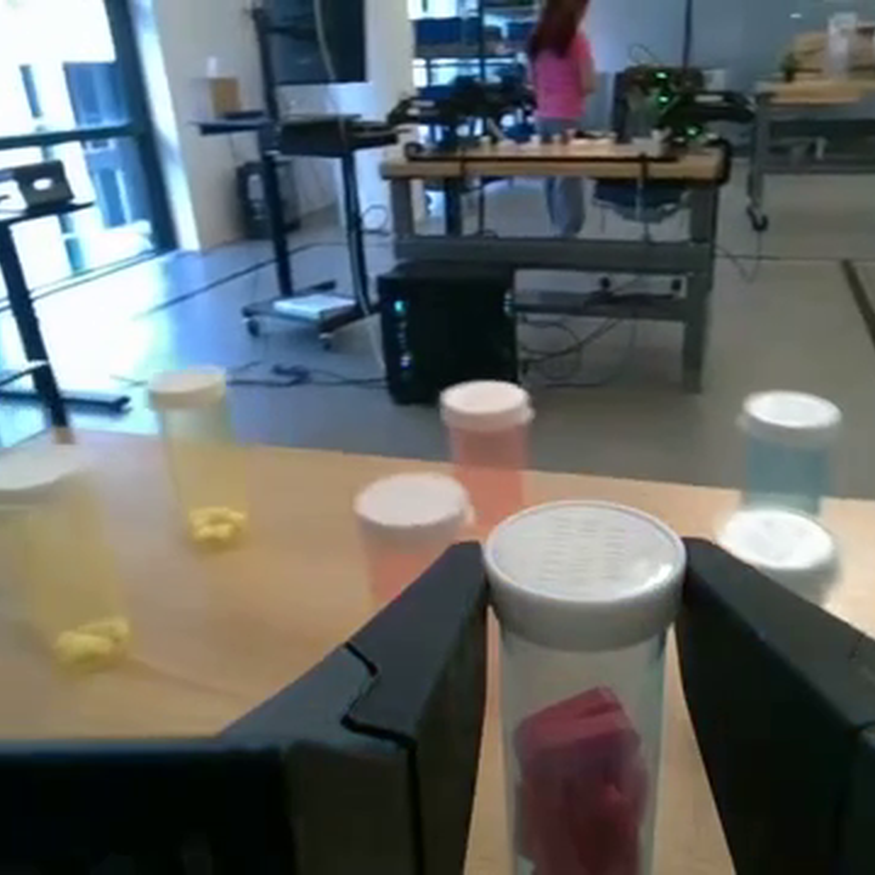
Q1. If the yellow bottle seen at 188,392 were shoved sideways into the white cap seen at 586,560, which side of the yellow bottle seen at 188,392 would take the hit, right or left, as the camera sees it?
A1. Right

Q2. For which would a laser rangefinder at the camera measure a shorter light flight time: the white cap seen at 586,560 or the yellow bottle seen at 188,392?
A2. The white cap

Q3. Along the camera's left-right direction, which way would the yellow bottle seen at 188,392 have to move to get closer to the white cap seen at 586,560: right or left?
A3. Right

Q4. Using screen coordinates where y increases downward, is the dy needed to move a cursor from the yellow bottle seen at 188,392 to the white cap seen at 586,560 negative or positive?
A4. Positive

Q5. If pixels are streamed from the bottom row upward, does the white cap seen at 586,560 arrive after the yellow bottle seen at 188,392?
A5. No

